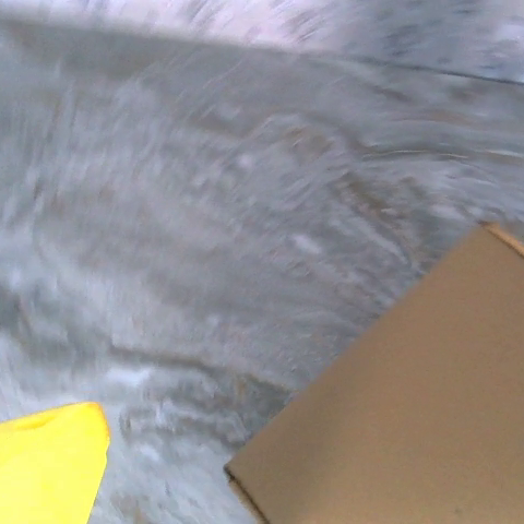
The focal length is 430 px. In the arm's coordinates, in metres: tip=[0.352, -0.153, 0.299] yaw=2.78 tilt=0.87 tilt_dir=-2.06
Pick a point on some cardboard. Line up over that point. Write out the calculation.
Cardboard: at (413, 431)
Going straight down, the gripper lands at: (275, 443)
Offset right in the image: about 0.090 m
Offset up in the image: about 0.007 m
Image right, in the arm's axes = (cos(yaw), sin(yaw)) = (cos(2.78), sin(2.78)) = (-0.935, 0.354)
Image up, in the arm's axes = (-sin(yaw), cos(yaw)) = (-0.354, -0.935)
Move = offset right * image right + offset up * image up = 0.090 * (-0.935, 0.354) + 0.007 * (-0.354, -0.935) = (-0.087, 0.025) m
Goal = tip + move = (0.352, -0.153) + (-0.087, 0.025) = (0.265, -0.128) m
Length of the move = sqrt((-0.087)^2 + 0.025^2) = 0.091 m
Lined up already (within 0.02 m)? 0.091 >= 0.02, so no
